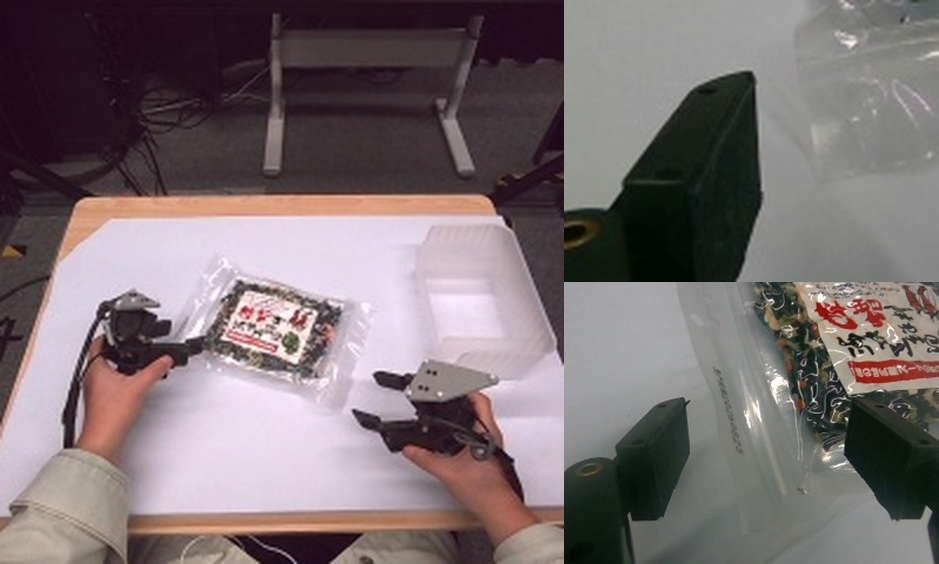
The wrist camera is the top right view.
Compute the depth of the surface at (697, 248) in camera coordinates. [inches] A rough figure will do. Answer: ~3 in
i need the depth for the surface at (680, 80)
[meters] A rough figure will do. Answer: ~0.18 m
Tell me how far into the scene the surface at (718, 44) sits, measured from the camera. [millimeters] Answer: ~189 mm
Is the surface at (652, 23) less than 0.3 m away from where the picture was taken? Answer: yes
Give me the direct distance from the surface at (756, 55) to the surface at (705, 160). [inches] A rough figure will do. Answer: ~5 in
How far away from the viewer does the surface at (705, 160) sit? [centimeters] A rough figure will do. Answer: ~7 cm
